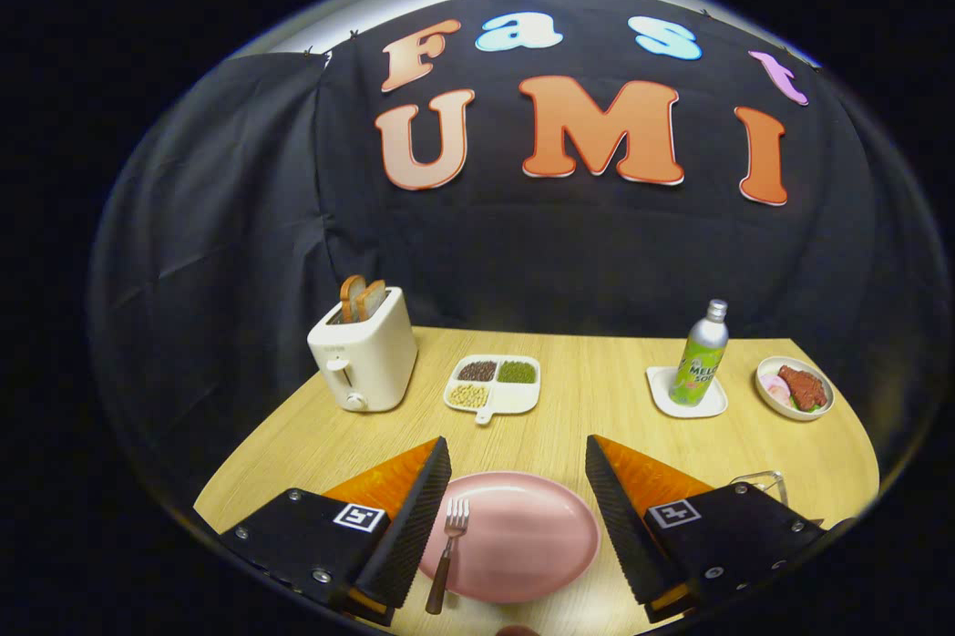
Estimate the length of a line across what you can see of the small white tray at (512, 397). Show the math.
True size ≈ 16.1 cm
Opposite edges: (444, 389), (539, 389)
Size in pixels = 539 - 444 = 95 px
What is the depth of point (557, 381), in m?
0.52
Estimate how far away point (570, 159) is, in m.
0.54
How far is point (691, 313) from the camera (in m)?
0.64
